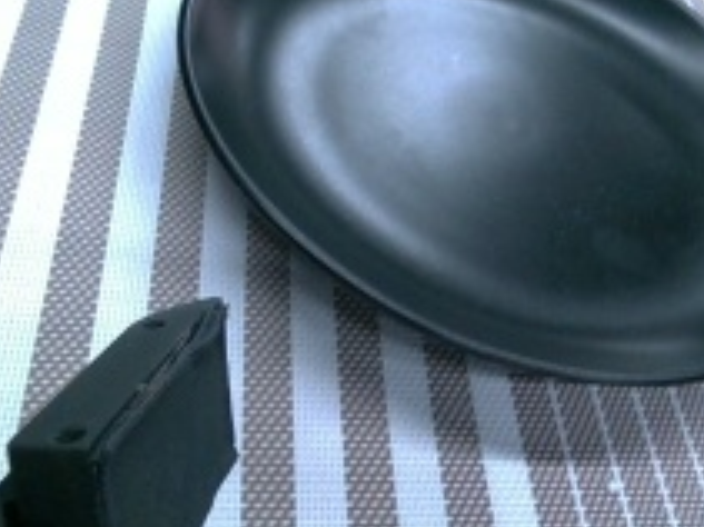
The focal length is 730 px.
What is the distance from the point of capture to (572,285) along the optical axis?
206 millimetres

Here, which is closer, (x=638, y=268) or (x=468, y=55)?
(x=638, y=268)

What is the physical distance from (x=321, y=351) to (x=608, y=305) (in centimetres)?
8.6

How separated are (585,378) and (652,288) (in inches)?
2.66

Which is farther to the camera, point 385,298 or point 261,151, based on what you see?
point 261,151

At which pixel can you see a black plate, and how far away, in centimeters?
(505,138), 24.5 centimeters

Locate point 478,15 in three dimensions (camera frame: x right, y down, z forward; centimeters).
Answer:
(5.0, -9.6, 28.2)

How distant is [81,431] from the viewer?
0.228ft

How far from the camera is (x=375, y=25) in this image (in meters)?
0.266

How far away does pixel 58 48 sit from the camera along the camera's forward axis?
0.737ft

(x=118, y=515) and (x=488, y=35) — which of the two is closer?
(x=118, y=515)

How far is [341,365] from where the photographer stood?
0.178m

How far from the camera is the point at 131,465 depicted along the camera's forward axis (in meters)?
0.072

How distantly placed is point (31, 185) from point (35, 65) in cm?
4.6

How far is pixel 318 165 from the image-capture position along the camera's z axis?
0.218 meters

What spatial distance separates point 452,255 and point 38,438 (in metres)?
0.152

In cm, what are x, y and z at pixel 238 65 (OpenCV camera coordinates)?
(-3.2, -5.7, 21.8)

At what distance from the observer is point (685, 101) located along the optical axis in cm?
26.4
